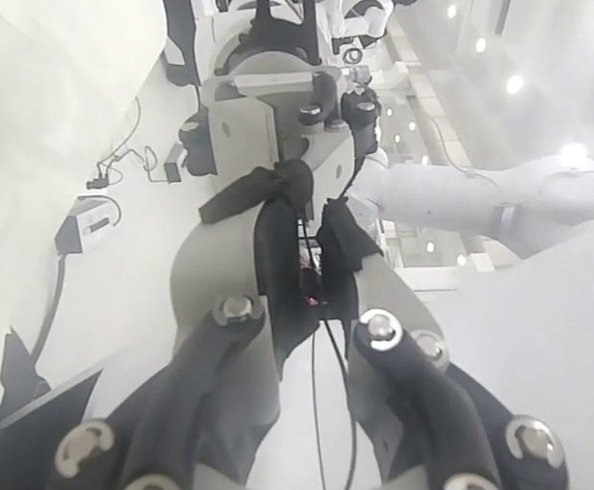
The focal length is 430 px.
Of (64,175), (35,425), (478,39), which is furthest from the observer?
(478,39)

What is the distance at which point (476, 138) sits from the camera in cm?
521.3

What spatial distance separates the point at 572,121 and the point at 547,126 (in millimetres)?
288

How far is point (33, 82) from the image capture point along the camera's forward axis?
36.1 centimetres

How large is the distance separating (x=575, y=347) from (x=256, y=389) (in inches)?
12.59

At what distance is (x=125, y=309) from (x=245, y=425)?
6.832ft

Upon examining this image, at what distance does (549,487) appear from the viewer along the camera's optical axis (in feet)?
0.214

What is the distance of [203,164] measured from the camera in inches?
7.30

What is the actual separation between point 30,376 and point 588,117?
5145mm

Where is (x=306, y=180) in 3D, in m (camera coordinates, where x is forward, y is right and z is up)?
(0.137, 0.004, 0.021)

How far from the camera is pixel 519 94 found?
16.243 ft

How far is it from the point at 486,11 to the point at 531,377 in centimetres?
638.8

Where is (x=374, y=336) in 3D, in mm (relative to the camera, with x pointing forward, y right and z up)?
(90, 17, -19)

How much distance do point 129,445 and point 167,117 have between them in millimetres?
2739

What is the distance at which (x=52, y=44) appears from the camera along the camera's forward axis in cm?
38.6

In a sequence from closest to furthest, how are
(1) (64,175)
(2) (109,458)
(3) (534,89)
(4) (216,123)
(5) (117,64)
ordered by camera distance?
1. (2) (109,458)
2. (4) (216,123)
3. (1) (64,175)
4. (5) (117,64)
5. (3) (534,89)

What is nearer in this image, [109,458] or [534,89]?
[109,458]

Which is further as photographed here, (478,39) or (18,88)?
(478,39)

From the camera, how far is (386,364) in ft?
0.278

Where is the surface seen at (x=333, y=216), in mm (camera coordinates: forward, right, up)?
(129, 12, 9)

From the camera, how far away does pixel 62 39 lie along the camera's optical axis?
1.311 ft

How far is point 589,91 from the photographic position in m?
4.150

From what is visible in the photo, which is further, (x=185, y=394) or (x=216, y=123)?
(x=216, y=123)
